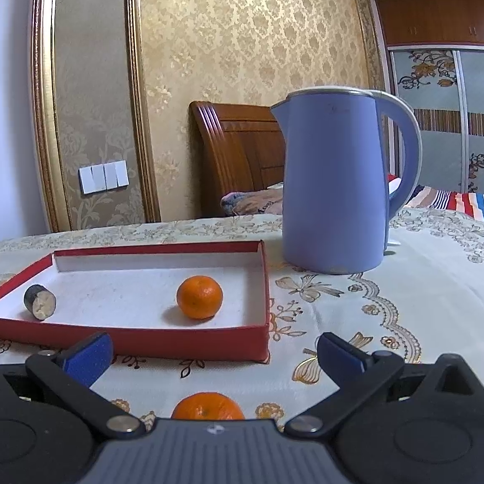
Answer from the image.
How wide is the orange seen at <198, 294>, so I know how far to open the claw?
I'd estimate 1.8 inches.

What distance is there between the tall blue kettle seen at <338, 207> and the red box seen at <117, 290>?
Approximately 11.5 inches.

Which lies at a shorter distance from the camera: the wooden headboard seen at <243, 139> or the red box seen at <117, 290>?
The red box, by the look of it.

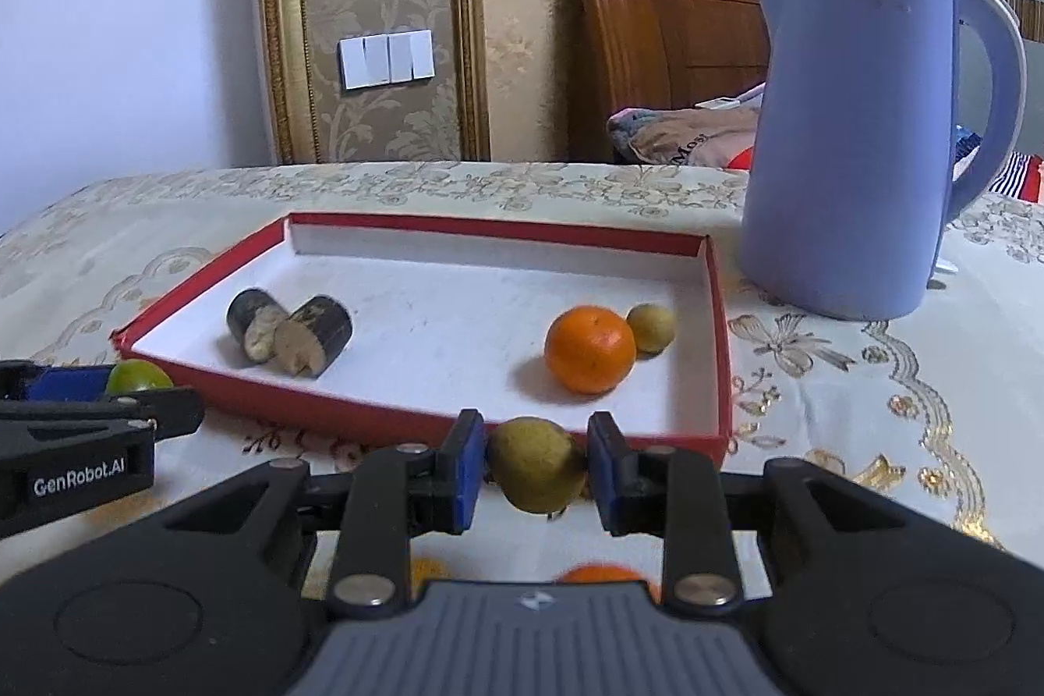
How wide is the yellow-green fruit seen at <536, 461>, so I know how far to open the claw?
I'd estimate 0.8 inches.

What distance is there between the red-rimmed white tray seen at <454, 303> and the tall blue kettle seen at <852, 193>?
Approximately 10.4 inches.

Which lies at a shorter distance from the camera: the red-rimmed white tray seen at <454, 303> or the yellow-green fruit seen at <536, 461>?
The yellow-green fruit, by the look of it.

